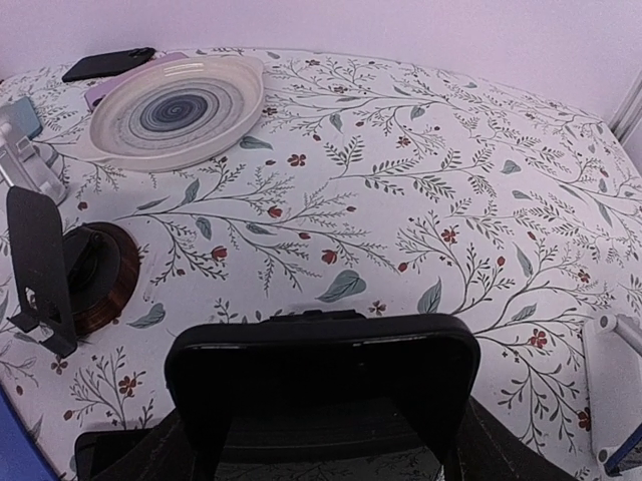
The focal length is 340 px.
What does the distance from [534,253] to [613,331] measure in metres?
0.097

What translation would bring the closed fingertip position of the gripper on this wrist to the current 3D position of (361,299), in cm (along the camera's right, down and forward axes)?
(2.4, -1.2, 12.7)

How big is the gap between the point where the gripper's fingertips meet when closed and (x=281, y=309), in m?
0.122

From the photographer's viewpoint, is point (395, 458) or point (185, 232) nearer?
point (395, 458)

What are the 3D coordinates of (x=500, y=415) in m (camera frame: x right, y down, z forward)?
(0.113, 0.113, 0.176)

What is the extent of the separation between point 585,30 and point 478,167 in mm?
323

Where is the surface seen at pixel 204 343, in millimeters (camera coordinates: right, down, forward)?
(-23, 20, 61)

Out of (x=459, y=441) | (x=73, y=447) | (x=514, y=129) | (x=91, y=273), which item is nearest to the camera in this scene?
(x=459, y=441)

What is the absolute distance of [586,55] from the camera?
0.355m

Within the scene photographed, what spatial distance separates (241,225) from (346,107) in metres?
0.183

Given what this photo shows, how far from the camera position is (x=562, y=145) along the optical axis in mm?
352

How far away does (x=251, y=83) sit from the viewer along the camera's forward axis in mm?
335

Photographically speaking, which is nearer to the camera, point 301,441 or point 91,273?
point 301,441

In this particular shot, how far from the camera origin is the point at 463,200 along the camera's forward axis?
278 millimetres

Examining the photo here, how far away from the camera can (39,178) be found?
0.253 meters

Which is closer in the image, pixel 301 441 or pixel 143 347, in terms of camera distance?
pixel 301 441

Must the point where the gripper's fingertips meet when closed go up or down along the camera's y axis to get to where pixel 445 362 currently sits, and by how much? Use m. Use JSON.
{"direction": "up", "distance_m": 0.026}

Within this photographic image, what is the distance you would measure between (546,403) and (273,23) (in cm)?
50.8

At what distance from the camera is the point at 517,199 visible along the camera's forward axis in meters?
0.285

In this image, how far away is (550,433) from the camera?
0.167 metres

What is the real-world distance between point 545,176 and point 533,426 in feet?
0.842

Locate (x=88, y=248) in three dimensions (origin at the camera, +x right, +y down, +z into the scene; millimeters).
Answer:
(-165, 7, 202)

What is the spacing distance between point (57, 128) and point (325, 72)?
1.117 feet

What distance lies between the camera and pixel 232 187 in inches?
10.57

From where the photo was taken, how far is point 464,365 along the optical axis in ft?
0.215

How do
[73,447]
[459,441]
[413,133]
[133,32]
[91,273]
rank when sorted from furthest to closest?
[133,32]
[413,133]
[91,273]
[73,447]
[459,441]

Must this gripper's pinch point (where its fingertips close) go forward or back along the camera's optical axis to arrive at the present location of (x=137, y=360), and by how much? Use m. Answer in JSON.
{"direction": "forward", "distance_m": 0.090}
